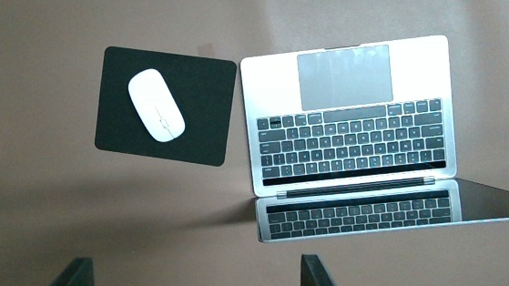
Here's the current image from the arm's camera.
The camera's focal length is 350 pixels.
1. Along the gripper's pointing direction, would the laptop seen at <346, 122> lie beyond a 8 inches advance?
Yep
2. For a straight-on approach to the laptop seen at <346, 122>, what lateral and vertical repositioning does the gripper need first?
Right by 7.7 inches / up by 1.7 inches
